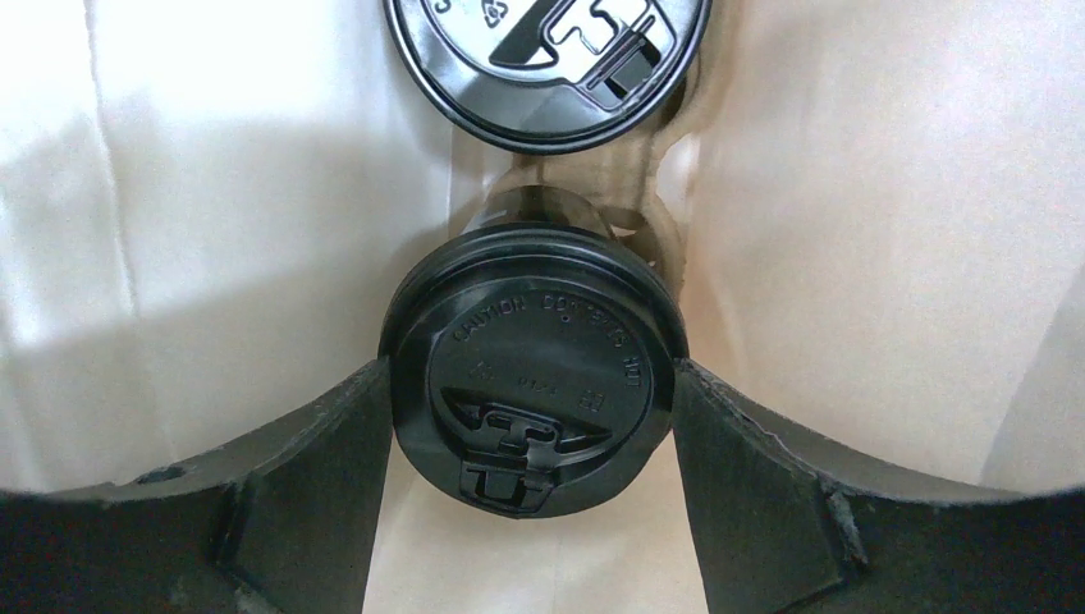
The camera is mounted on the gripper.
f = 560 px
Input: Width of the lidded coffee cup please. [cm]
Output: 8.2
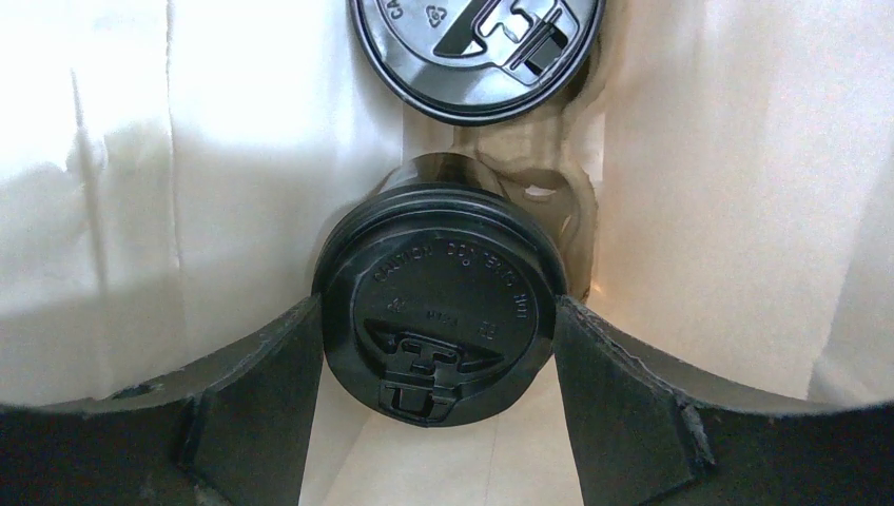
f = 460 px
Input: Width of the black lidded coffee cup please. [cm]
Output: 8.5
